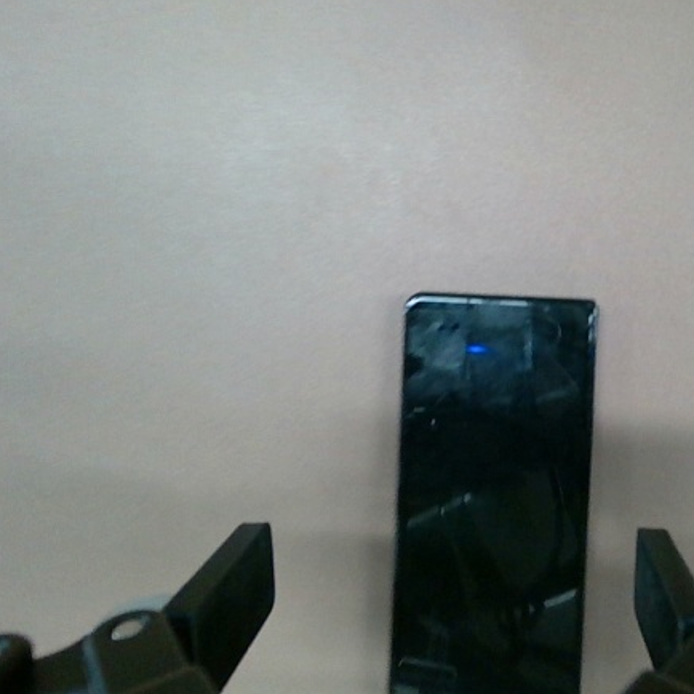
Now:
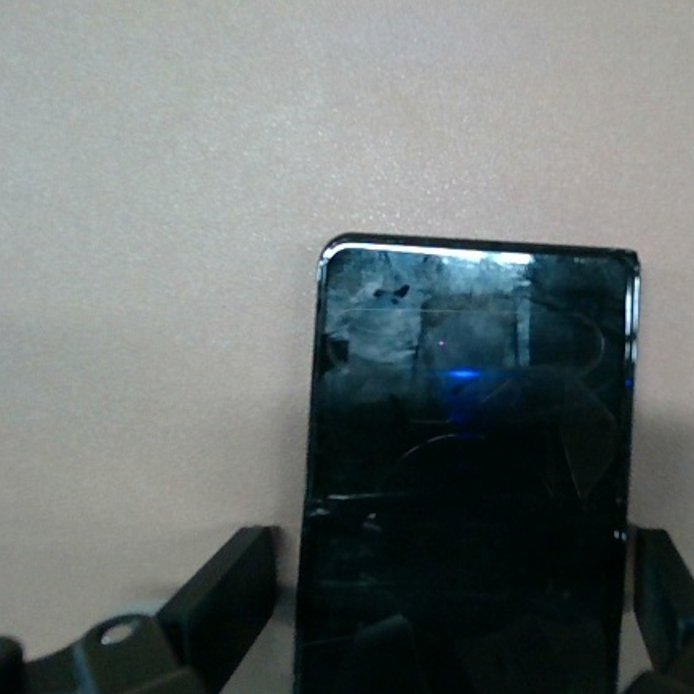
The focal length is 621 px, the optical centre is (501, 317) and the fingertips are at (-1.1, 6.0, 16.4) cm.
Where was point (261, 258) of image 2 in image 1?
[365, 305]
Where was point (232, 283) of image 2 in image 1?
[345, 322]
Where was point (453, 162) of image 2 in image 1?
[482, 243]
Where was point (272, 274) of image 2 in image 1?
[372, 315]
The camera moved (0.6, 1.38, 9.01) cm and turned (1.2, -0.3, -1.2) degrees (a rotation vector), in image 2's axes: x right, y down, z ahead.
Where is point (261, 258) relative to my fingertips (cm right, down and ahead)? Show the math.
In image 1: (365, 305)
Lens distortion: small
With the camera's turn undone = (365, 305) rotated by (-1.2, 0.3, 1.2) degrees = (369, 315)
Disparity in x = 369 - 261 = 108 px
Pixels from centre = 369 - 501 = -132 px
Depth = (focal length · move right - pixels from centre · move ahead) / disparity = (621 · 0.6 - (-132) · 9.01) / 108 = (372.6 - (-1189.32)) / 108 = 1561.92 / 108 = 14.5 cm
Right of the camera = (x - centre x) · depth / focal length = (261 - 501) · 14.5 / 621 = -5.6 cm
Down from the camera = (y - centre y) · depth / focal length = (258 - 317) · 14.5 / 621 = -1.4 cm
Offset = (right, down, depth) - fingertips = (-5.6, -1.4, 14.5) - (-1.1, 6.0, 16.4) = (-4.5, -7.4, -1.9) cm
Between the fingers? no
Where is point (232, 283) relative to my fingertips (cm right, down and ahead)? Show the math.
In image 1: (345, 322)
Lens distortion: small
With the camera's turn undone = (345, 322) rotated by (-1.2, 0.3, 1.2) degrees = (348, 332)
Disparity in x = 348 - 232 = 116 px
Pixels from centre = 348 - 501 = -153 px
Depth = (focal length · move right - pixels from centre · move ahead) / disparity = (621 · 0.6 - (-153) · 9.01) / 116 = (372.6 - (-1378.53)) / 116 = 1751.13 / 116 = 15.1 cm
Right of the camera = (x - centre x) · depth / focal length = (232 - 501) · 15.1 / 621 = -6.5 cm
Down from the camera = (y - centre y) · depth / focal length = (283 - 317) · 15.1 / 621 = -0.8 cm
Offset = (right, down, depth) - fingertips = (-6.5, -0.8, 15.1) - (-1.1, 6.0, 16.4) = (-5.4, -6.8, -1.3) cm
Between the fingers? no
